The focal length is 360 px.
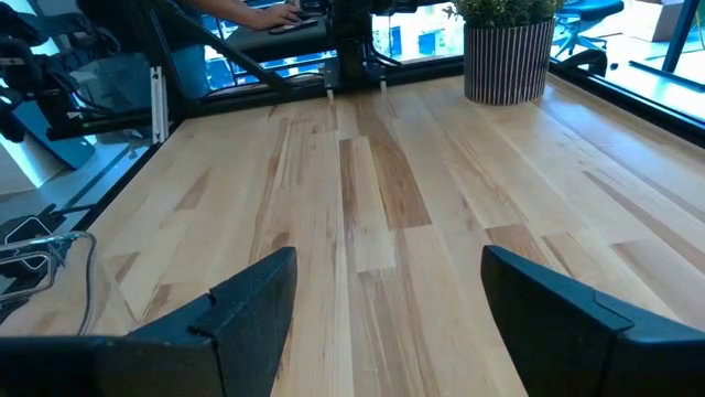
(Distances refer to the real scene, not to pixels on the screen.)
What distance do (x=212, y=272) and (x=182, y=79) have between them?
531 mm

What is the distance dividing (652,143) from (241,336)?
52.1 cm

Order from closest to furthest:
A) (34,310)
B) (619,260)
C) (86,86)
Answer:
(619,260) < (34,310) < (86,86)

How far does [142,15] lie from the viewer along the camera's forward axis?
24.85 inches

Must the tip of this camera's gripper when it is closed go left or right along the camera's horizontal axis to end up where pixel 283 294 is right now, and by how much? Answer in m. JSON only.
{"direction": "left", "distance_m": 0.030}

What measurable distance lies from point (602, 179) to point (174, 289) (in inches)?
17.57

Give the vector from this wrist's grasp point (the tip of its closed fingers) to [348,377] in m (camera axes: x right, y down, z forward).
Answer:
(-0.018, 0.101, 0.129)

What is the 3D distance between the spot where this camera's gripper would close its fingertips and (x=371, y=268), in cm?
21.2

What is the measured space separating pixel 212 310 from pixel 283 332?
0.106 feet

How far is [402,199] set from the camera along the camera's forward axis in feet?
1.31

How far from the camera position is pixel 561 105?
0.54 m

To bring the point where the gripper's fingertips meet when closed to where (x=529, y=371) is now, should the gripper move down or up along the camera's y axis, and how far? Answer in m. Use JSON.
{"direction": "down", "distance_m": 0.021}

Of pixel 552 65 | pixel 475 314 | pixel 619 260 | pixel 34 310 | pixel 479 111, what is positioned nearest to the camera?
pixel 475 314

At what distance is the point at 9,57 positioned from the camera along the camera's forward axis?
65.4 cm

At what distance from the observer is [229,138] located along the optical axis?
24.21 inches

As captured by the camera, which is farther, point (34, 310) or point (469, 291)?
point (34, 310)

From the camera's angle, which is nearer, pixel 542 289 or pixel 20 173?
pixel 542 289

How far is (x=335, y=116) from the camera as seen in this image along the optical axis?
2.068 ft

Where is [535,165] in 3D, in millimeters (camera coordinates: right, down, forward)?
(207, -39, 416)

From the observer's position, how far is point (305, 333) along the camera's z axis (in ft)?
0.89

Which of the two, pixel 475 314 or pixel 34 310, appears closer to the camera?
pixel 475 314

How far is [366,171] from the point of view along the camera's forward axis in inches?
18.10

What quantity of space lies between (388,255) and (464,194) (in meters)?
0.12

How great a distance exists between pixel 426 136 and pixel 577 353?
1.541ft

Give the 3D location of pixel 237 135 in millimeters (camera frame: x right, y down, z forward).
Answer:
(-212, -112, 620)

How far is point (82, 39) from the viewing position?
74.9 cm

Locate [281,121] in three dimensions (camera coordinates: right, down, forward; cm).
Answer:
(-14.1, -14.1, 64.6)
